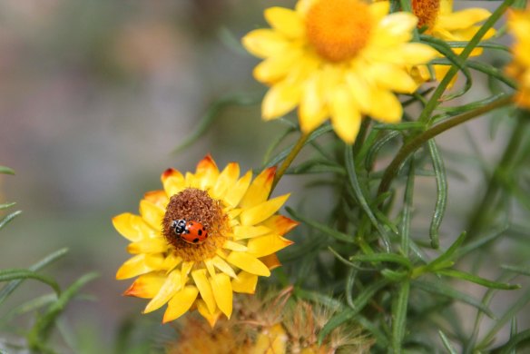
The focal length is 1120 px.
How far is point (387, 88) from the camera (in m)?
0.14
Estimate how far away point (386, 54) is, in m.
0.14
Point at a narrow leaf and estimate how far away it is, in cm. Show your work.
Location: (439, 192)
Edges: (433, 139), (436, 248)
Apparent size = √((436 - 433)² + (248 - 139)²) = 109 px
Real size ≈ 1.5 cm
Distance = focal length · real size / apparent size = 1120 · 1.5 / 109 = 15.4 cm
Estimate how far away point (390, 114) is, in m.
0.13
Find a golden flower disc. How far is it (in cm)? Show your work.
Location: (200, 214)
Edges: (187, 188), (204, 259)
Apparent size = √((204 - 187)² + (259 - 188)²) = 73 px
Real size ≈ 1.0 cm
Distance = focal length · real size / apparent size = 1120 · 1.0 / 73 = 15.3 cm
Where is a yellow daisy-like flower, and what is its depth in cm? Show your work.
Location: (205, 239)
Edges: (125, 291), (287, 195)
Apparent size = √((287 - 125)² + (291 - 195)²) = 188 px
Real size ≈ 2.6 cm
Distance = focal length · real size / apparent size = 1120 · 2.6 / 188 = 15.5 cm
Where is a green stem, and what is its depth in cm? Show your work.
Location: (431, 135)
Edges: (377, 191), (510, 95)
Apparent size = √((510 - 377)² + (191 - 95)²) = 164 px
Real size ≈ 2.2 cm
Distance = focal length · real size / apparent size = 1120 · 2.2 / 164 = 15.0 cm
